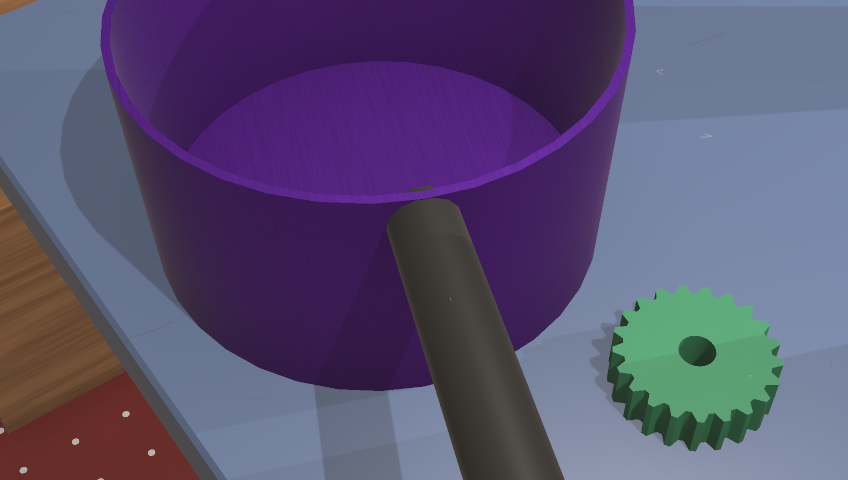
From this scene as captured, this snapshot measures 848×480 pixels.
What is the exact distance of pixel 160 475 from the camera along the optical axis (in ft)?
3.890

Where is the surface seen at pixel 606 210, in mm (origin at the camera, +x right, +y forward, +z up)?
(69, 478, 11)

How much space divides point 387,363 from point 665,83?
18.9 centimetres

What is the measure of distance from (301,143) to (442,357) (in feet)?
0.675

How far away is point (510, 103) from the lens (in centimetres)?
51.1

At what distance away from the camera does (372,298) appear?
0.385 m

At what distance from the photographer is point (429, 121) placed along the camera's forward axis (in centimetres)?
50.4

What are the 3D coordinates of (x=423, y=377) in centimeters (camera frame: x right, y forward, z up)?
(0.0, 42.2, -4.6)

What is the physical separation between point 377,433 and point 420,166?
11.8 cm

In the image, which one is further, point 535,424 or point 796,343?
point 796,343

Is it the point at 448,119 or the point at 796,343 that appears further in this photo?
the point at 448,119

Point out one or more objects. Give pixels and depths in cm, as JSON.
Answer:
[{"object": "gear", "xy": [694, 367], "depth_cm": 41.0}]

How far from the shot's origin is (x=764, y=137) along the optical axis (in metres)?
0.504

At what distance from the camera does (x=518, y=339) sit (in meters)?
0.431

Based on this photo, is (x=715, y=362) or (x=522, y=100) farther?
(x=522, y=100)

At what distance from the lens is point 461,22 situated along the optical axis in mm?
505

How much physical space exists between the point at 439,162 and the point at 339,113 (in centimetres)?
4.8

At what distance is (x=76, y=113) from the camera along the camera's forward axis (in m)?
0.514
